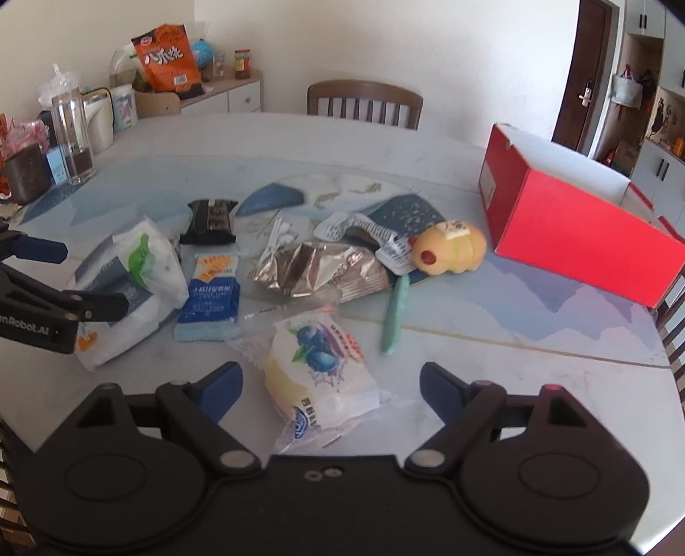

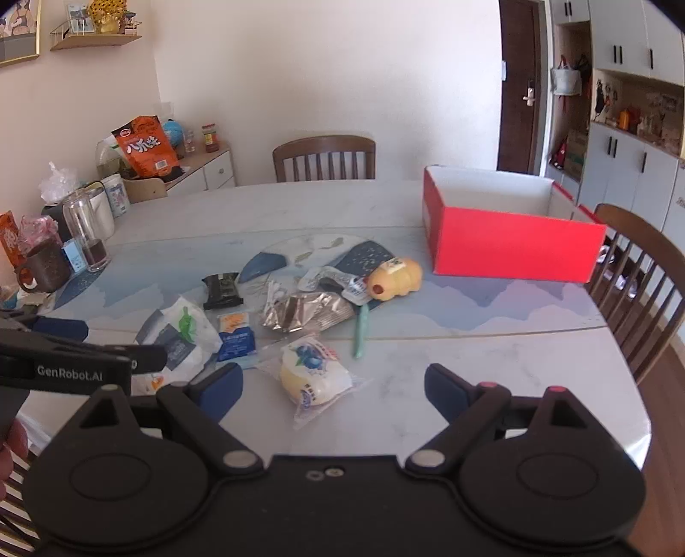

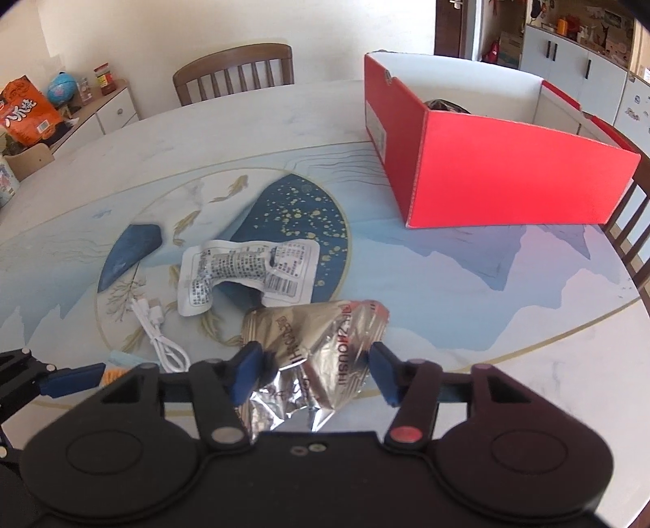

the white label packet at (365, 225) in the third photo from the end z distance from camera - 30.9 centimetres
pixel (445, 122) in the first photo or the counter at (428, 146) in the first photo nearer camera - The counter at (428, 146) in the first photo
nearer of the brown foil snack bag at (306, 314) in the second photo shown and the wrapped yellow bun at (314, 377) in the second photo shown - The wrapped yellow bun
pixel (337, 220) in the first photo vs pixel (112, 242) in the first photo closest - Pixel (112, 242) in the first photo
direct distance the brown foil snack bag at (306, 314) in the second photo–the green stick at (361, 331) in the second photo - 6.5 centimetres
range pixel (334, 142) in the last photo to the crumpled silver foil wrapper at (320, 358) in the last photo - 29.2 centimetres
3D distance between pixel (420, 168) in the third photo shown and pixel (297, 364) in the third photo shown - 15.5 centimetres
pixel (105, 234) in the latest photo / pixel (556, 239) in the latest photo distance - 48.3 centimetres
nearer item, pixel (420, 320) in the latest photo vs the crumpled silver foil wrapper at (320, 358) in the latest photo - The crumpled silver foil wrapper at (320, 358) in the latest photo
